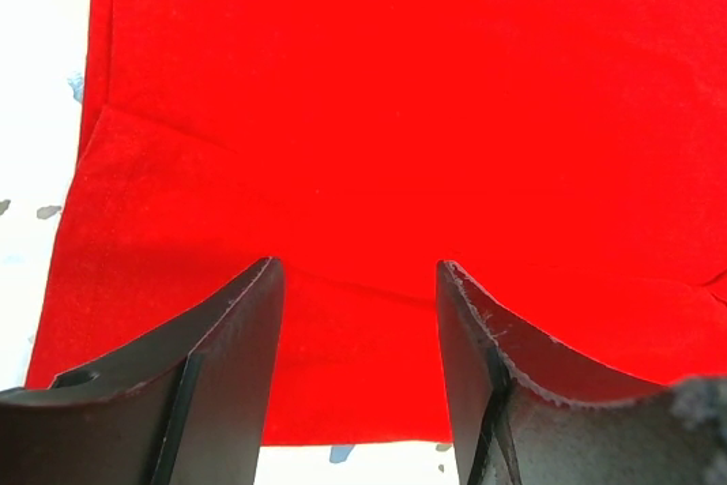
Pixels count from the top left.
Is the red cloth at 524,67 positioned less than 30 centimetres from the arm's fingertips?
yes

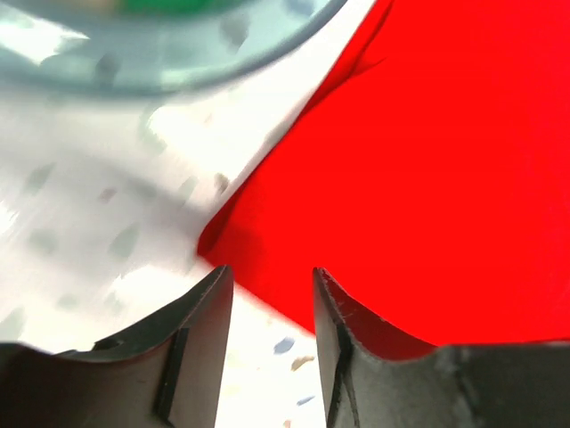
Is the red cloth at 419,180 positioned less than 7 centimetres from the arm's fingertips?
no

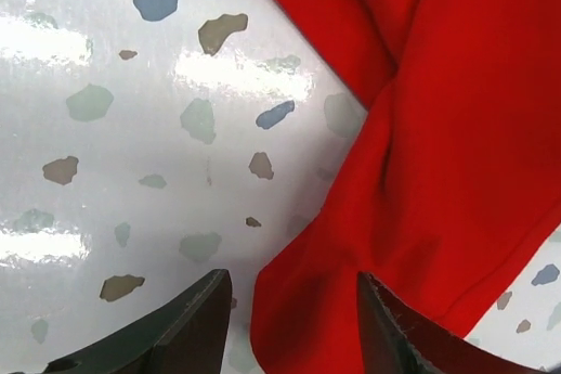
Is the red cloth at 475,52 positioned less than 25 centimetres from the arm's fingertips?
yes

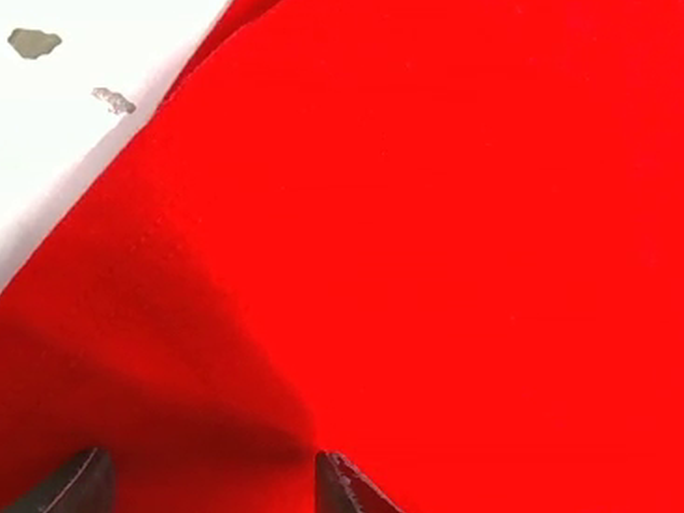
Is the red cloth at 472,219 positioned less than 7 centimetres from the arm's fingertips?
no

